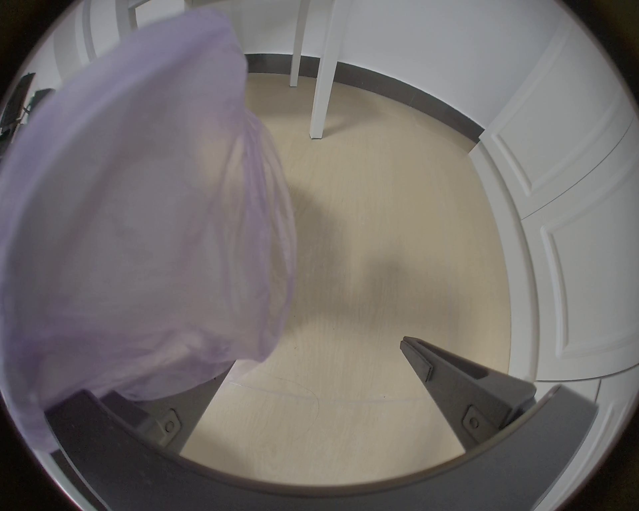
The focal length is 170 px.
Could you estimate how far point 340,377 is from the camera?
8.22 inches

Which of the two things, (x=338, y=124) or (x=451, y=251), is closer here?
(x=451, y=251)

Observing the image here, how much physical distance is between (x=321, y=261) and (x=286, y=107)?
1.552 feet

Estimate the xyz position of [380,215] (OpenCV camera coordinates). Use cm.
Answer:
(11.6, -7.6, 30.9)

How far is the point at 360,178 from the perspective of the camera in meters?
0.335

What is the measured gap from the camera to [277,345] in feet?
0.700

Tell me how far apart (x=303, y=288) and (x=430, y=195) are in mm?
365

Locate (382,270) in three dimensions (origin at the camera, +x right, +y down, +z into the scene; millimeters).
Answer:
(103, 25, 271)

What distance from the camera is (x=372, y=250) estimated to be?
28.1cm

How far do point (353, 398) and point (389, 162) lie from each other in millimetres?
481

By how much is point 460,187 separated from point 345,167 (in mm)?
365

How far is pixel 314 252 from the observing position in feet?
0.871

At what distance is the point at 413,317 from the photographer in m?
0.251

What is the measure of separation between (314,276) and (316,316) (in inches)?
2.26

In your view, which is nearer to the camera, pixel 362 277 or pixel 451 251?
pixel 362 277

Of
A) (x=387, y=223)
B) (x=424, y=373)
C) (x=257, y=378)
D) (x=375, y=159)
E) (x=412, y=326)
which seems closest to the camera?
(x=424, y=373)

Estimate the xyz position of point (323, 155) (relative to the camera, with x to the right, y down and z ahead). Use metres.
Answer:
(0.011, -0.218, 0.345)

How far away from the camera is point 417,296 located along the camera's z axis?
0.868ft

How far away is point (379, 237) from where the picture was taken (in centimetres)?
29.2

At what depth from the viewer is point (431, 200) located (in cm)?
35.2

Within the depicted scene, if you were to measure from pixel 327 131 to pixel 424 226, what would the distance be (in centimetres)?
32.8

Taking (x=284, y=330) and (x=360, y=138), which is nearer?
(x=284, y=330)

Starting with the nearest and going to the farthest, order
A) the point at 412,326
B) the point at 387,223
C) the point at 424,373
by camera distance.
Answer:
the point at 424,373 → the point at 412,326 → the point at 387,223
